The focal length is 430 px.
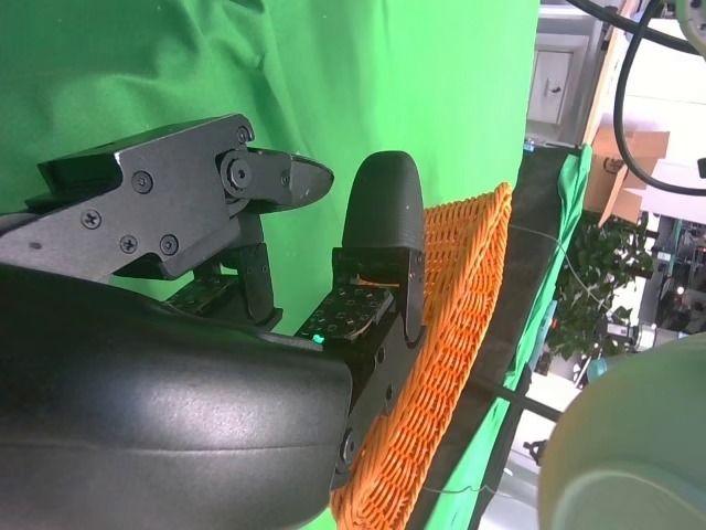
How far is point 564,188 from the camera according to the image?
1.180m

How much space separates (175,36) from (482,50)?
1.304ft

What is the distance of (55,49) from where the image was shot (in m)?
0.127

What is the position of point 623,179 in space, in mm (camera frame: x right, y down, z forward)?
(1393, -443, 2229)

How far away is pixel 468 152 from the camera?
514 mm

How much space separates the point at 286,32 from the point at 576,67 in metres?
2.117

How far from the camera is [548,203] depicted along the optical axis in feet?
3.823

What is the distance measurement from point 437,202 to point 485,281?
100 mm

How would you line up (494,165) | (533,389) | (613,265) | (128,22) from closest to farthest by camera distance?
(128,22)
(494,165)
(533,389)
(613,265)

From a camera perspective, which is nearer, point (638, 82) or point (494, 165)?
point (494, 165)

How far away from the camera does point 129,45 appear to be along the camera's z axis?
145 mm

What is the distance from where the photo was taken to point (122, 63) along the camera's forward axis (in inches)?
5.69

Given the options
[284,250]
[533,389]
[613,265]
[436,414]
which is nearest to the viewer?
[284,250]

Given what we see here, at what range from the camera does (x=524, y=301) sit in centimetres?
101.8

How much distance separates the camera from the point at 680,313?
4750 millimetres

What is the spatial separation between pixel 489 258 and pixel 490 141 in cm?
22.0

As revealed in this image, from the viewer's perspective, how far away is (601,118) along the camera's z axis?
2.196 metres

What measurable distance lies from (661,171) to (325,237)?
8.916 feet

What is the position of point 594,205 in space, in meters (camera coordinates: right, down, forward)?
(1.278, -0.314, 2.311)

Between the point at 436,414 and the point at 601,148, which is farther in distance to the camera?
the point at 601,148

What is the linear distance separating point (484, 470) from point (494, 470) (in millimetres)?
100

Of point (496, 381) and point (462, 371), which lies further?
point (496, 381)

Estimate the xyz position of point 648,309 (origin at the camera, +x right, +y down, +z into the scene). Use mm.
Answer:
(3354, 535, 4915)
